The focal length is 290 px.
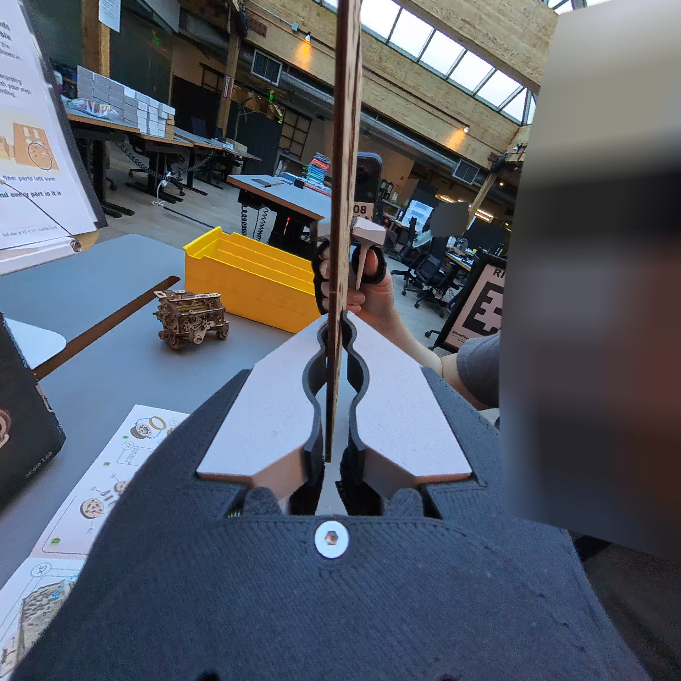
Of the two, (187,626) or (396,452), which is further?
(396,452)

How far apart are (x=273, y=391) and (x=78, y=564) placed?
0.832 feet

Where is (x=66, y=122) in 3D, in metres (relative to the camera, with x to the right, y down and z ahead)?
(-0.289, -0.229, 0.301)

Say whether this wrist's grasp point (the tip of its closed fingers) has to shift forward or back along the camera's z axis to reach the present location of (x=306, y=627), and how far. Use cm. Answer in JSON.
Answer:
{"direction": "back", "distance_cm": 11.2}

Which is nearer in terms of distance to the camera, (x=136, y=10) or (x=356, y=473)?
(x=356, y=473)

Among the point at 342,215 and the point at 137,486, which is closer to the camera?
the point at 137,486

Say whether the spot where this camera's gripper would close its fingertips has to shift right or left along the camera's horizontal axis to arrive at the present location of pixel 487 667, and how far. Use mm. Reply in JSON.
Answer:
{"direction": "right", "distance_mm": 20}

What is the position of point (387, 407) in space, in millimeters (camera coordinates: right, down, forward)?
(13, 19, 81)

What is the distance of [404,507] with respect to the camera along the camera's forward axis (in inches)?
2.26

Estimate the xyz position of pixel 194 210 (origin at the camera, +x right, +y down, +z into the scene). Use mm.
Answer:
(-1858, -1659, 3646)

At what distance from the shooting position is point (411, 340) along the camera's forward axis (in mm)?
438

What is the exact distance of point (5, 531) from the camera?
20.8 cm

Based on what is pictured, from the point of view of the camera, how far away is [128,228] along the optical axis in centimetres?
250.4

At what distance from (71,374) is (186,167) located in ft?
16.082

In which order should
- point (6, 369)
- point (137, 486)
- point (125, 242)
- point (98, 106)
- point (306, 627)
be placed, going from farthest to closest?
point (98, 106), point (125, 242), point (6, 369), point (137, 486), point (306, 627)

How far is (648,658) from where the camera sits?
0.836ft

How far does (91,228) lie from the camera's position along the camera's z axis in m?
0.329

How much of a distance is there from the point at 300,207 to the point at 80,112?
1.643m

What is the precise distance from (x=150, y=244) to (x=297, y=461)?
80.3 centimetres

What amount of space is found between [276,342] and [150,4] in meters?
7.521

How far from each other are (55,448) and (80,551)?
9.0cm

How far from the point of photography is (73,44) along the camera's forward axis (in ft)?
13.618

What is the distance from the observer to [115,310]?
449mm

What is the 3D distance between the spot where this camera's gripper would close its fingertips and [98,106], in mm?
2875

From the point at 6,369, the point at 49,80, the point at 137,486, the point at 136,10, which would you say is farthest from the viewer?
the point at 136,10

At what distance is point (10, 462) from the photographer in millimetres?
213

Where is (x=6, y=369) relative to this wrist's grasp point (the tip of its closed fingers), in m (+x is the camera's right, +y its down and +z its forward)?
(-0.237, 0.035, 0.050)
